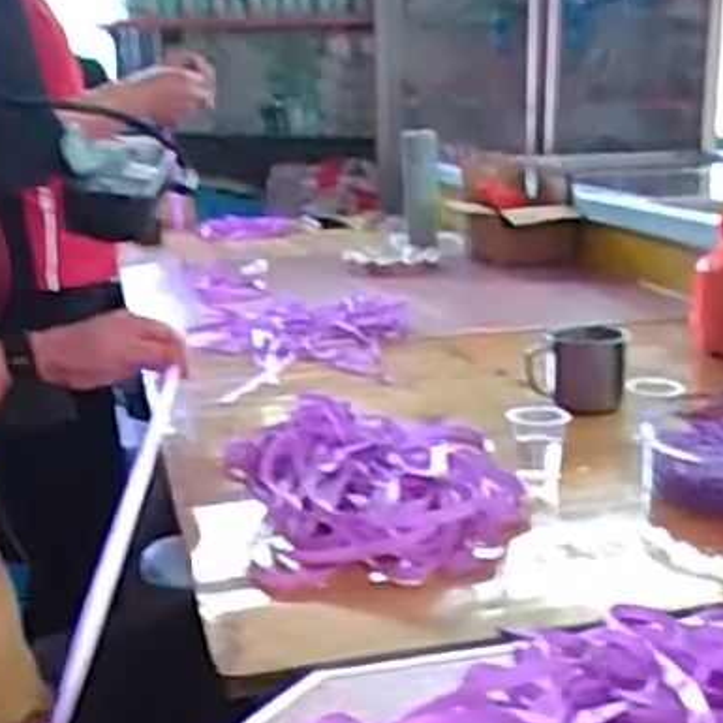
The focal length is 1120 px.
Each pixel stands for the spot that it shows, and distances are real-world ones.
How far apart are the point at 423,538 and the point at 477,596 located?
2.20 inches

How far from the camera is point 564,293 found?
194.9 cm

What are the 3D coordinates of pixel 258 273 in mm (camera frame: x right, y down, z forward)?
(-188, -160, 2066)

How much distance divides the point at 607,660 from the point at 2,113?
42.1 centimetres

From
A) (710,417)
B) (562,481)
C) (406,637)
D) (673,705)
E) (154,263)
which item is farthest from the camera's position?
(154,263)

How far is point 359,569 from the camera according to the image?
2.524 feet

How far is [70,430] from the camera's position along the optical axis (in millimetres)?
1034

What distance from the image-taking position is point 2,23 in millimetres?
513

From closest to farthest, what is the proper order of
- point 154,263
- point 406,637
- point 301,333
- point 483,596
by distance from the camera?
point 406,637 → point 483,596 → point 301,333 → point 154,263

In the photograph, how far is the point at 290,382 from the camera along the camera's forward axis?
4.211 feet

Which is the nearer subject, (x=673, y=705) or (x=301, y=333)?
(x=673, y=705)

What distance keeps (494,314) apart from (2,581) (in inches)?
51.92

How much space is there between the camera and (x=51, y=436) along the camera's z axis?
3.407 feet

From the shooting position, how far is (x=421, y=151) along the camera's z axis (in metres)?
2.578

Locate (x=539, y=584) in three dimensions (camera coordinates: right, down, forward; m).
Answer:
(0.129, 0.162, 0.801)

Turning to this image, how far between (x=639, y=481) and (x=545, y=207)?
1.297 meters

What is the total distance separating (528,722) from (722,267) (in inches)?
39.24

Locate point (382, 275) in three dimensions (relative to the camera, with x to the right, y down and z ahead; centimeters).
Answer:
(3.8, -15.6, 204.1)

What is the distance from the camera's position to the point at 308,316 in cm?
159.9

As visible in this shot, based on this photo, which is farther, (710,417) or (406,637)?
(710,417)

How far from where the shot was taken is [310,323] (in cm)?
158.0

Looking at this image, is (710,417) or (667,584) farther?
(710,417)

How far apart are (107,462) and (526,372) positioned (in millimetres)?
466
